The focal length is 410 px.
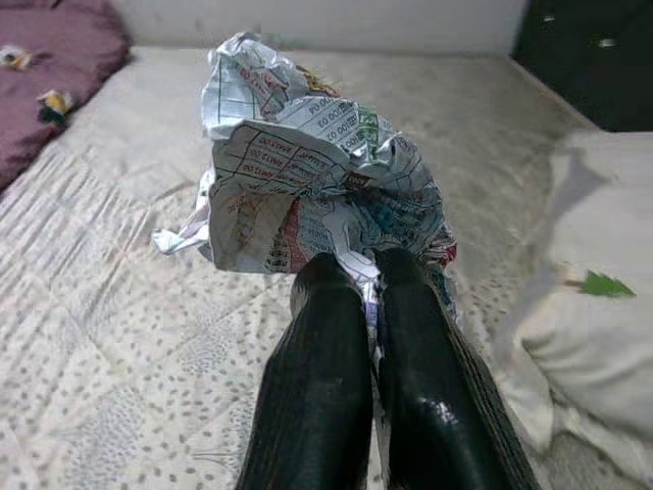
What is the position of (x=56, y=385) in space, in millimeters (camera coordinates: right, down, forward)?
(-288, 150, 439)

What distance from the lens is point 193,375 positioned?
453 millimetres

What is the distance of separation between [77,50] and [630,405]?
51.86 inches

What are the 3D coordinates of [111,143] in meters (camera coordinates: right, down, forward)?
(-0.432, -0.203, 0.824)

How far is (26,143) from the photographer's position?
77.1 centimetres

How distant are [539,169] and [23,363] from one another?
2.924 ft

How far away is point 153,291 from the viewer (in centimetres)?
54.0

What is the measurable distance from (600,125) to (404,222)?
1095mm

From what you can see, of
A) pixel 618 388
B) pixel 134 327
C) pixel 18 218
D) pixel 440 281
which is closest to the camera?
pixel 440 281

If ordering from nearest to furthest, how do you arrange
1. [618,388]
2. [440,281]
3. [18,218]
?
[440,281] → [618,388] → [18,218]

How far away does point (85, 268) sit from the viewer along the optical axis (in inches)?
22.34

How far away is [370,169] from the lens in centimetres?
9.7

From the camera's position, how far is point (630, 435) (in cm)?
38.7

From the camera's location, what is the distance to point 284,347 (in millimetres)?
66

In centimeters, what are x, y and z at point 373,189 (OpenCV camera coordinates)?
(1.2, -1.4, 10.8)

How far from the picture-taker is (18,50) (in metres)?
1.037

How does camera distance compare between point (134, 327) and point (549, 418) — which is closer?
point (549, 418)

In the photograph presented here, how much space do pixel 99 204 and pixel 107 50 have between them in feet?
2.087

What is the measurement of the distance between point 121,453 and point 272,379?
41.6 centimetres

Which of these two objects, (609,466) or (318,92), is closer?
(318,92)

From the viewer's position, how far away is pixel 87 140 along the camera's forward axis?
2.713 ft

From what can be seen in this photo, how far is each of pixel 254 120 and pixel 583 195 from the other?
1.941 feet
